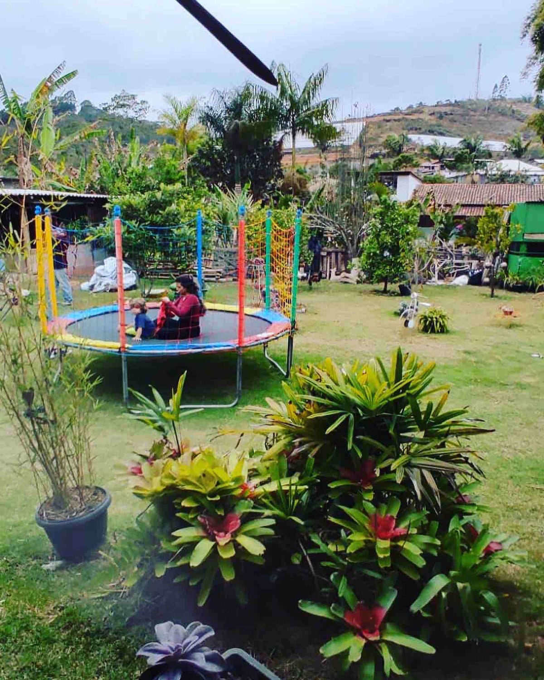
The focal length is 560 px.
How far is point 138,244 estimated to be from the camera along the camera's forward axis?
11.6m

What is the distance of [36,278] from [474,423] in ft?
11.8

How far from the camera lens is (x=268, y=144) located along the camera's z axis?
2012cm

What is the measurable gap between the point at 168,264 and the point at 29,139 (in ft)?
12.8

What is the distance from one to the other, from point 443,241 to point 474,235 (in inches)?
76.5

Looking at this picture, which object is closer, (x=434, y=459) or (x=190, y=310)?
(x=434, y=459)

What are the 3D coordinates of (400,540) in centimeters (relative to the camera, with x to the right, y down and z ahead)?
(49, 76, 213)

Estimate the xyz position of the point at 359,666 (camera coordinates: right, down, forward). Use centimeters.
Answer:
(32, 120, 206)

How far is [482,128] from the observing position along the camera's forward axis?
6744 centimetres

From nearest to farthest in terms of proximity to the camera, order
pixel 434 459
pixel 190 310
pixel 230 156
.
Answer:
pixel 434 459 → pixel 190 310 → pixel 230 156

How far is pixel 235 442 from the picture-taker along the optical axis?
4438mm

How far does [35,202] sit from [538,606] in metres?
10.9

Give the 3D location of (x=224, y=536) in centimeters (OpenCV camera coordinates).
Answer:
(-18, 75, 214)

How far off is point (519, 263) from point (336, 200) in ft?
19.0

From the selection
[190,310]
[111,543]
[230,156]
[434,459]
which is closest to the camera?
[434,459]

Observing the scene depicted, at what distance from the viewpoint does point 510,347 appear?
25.2ft

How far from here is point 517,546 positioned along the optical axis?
3.04 meters

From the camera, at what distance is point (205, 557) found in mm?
2068

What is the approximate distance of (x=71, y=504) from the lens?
2.88m

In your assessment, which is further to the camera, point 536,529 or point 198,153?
point 198,153

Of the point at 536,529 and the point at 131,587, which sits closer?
the point at 131,587

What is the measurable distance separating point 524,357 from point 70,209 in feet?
36.3

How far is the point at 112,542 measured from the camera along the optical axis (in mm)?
2986
